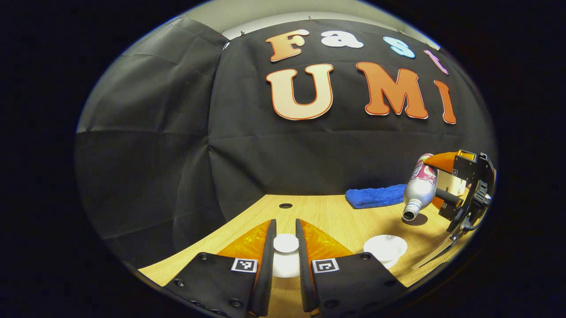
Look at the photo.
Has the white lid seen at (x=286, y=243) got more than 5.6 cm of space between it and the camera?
yes
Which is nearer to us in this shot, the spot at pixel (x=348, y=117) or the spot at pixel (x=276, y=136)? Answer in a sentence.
In the comparison between the spot at pixel (x=348, y=117) and the spot at pixel (x=276, y=136), the closer to the camera is the spot at pixel (x=348, y=117).
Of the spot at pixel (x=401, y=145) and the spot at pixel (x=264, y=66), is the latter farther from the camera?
yes
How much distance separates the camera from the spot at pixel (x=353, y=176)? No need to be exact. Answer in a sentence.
Relative to the camera, the spot at pixel (x=353, y=176) sits at a depth of 59 cm.
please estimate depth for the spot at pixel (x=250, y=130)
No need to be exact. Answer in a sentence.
From the viewpoint of this photo, the spot at pixel (x=250, y=130) is 66 cm away.
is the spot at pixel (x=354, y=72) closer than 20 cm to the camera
no
